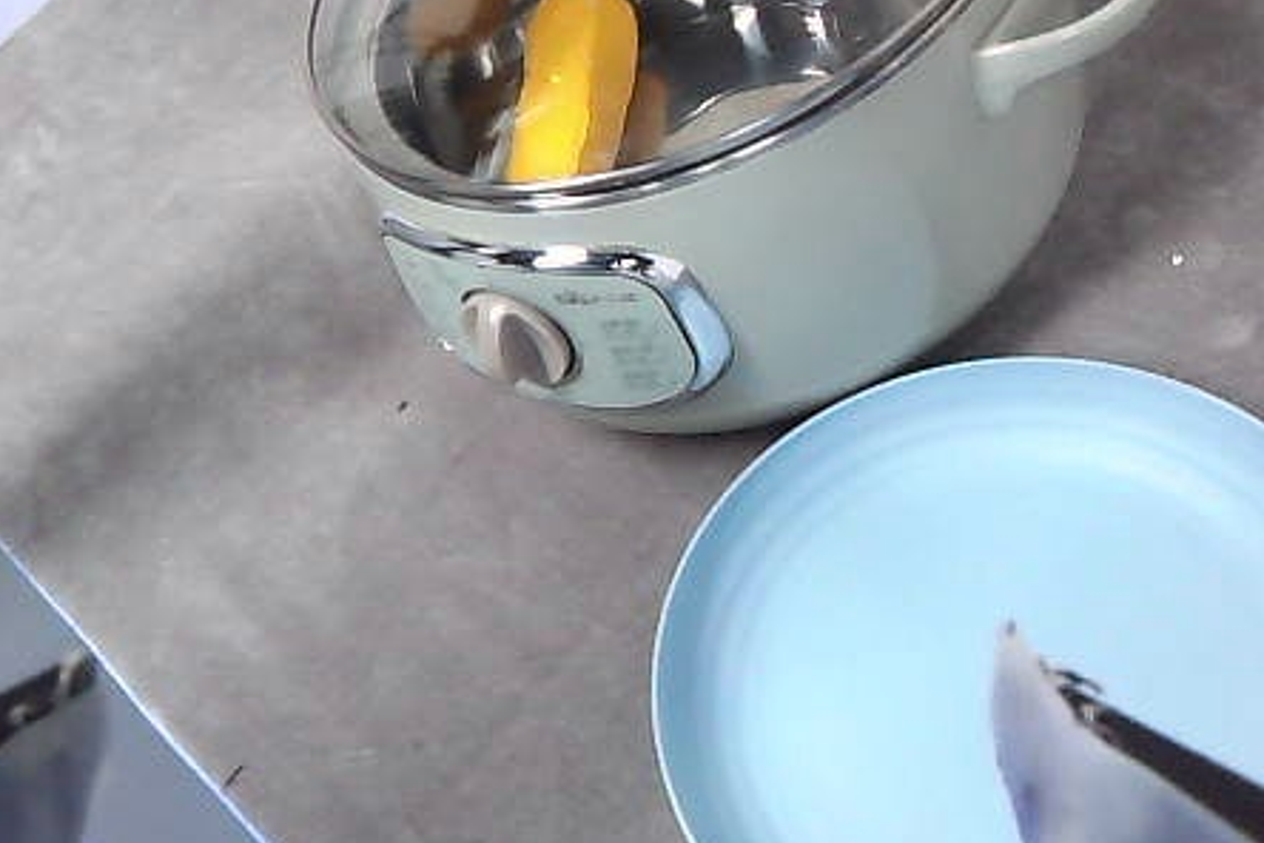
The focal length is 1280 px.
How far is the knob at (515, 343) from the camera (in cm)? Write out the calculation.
True size ≈ 4.0 cm
Endpoints: (462, 316), (571, 371)
Size in the image = √((571 - 462)² + (371 - 316)²) = 122 px
Distance from the camera = focal length · true size / size in the image = 1280 · 4.0 / 122 = 42.0 cm
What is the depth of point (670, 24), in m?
0.508
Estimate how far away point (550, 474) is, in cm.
47.6
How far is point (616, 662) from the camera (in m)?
0.423
